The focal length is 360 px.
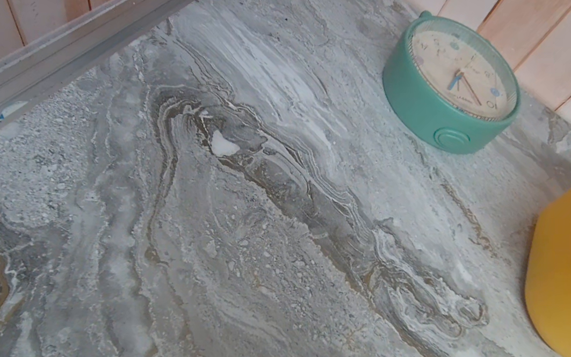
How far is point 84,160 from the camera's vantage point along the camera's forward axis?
230mm

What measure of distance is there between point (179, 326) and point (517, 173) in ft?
1.063

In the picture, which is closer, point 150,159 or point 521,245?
point 150,159

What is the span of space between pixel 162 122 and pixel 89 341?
13.9cm

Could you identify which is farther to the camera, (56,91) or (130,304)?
(56,91)

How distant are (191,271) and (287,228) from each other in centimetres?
6.7

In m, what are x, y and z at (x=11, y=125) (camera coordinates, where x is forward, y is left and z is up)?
(0.230, 0.161, 0.027)

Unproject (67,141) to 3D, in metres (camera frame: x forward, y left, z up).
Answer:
(0.234, 0.132, 0.019)

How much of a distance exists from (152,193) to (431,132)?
0.230 meters

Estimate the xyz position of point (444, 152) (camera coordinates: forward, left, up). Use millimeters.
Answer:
(324, -143, 20)

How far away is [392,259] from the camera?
0.818 feet

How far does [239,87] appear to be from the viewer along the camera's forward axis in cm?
29.8

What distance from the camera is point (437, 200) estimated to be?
0.290 metres

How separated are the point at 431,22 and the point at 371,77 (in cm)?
7.5

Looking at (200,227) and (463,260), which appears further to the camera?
(463,260)

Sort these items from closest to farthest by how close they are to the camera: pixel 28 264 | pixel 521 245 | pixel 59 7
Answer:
pixel 28 264 → pixel 521 245 → pixel 59 7

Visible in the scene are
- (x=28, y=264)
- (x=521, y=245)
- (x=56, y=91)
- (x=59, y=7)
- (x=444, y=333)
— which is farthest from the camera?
(x=59, y=7)

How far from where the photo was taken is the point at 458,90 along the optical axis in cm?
32.4

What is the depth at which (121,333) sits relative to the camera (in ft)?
0.599

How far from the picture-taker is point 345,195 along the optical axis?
0.881 ft

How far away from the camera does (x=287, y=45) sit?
339mm

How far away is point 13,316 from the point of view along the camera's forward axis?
0.176m

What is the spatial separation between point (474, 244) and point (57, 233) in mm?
285
